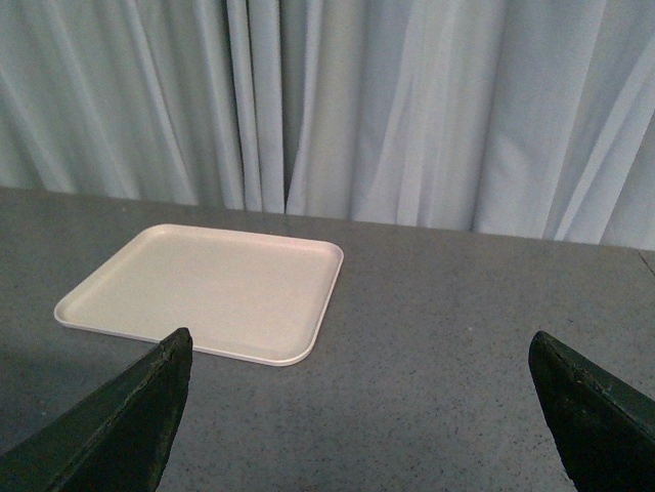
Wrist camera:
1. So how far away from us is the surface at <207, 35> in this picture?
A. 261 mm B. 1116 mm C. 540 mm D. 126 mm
C
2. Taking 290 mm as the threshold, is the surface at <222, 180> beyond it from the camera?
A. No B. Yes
B
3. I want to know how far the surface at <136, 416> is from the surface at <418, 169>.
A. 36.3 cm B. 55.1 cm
B
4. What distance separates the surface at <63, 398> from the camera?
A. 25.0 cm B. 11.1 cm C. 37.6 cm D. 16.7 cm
C
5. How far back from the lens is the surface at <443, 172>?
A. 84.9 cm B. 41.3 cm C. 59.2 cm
C
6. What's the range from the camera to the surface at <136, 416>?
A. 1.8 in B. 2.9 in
B
